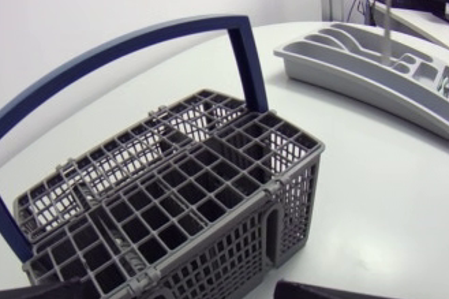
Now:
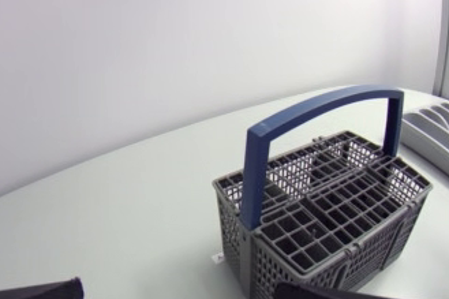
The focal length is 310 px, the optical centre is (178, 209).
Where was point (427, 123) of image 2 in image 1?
[317, 48]
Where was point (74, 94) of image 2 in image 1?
out of view
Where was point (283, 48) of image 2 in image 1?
[137, 16]
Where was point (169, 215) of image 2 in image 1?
hidden
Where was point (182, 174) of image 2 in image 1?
hidden
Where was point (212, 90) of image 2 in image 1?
hidden
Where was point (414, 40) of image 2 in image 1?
out of view
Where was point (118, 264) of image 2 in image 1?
out of view
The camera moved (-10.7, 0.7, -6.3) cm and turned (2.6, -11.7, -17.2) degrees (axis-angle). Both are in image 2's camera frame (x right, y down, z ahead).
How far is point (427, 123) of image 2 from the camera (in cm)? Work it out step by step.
Match in image 1: (317, 48)
Lens distortion: too large to triangulate
Estimated depth ≈ 48.9 cm
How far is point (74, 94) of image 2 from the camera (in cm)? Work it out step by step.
Match in image 1: out of view, so can't triangulate
Estimated depth ≈ 57.3 cm
